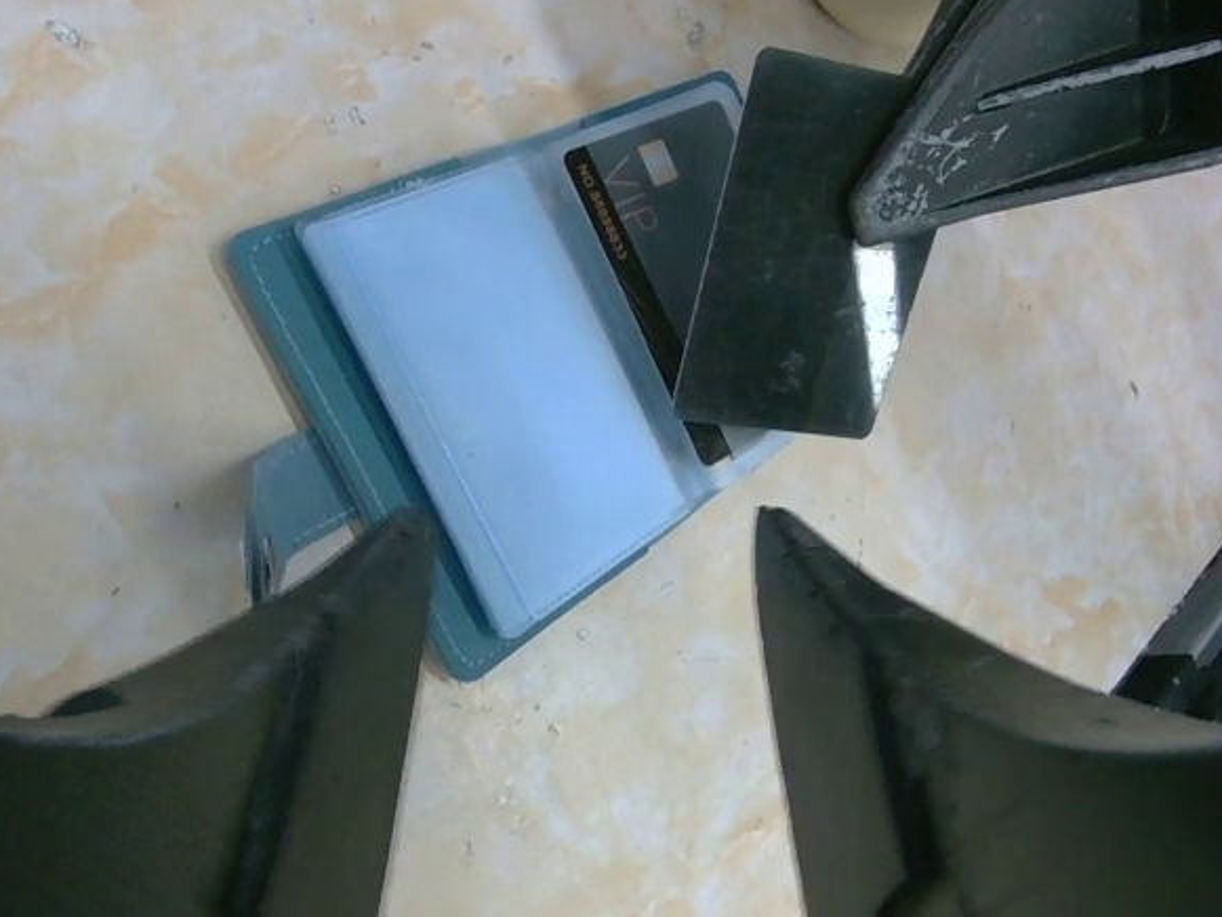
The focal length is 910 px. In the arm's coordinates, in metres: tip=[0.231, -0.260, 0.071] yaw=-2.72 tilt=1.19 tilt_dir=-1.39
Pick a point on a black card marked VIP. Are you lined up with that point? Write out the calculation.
Black card marked VIP: at (636, 202)
Going straight down, the gripper lands at: (471, 555)
Error right in the image: about 0.039 m
Error up in the image: about 0.090 m
Image right, in the arm's axes = (cos(yaw), sin(yaw)) = (cos(-2.72), sin(-2.72)) = (-0.912, -0.409)
Image up, in the arm's axes = (-sin(yaw), cos(yaw)) = (0.409, -0.912)
Move = error right * image right + error up * image up = 0.039 * (-0.912, -0.409) + 0.090 * (0.409, -0.912) = (0.001, -0.098) m
Goal = tip + move = (0.231, -0.260) + (0.001, -0.098) = (0.232, -0.358) m
Length of the move = sqrt(0.001^2 + (-0.098)^2) = 0.098 m
Lined up (within 0.02 m)? 0.098 >= 0.02, so no
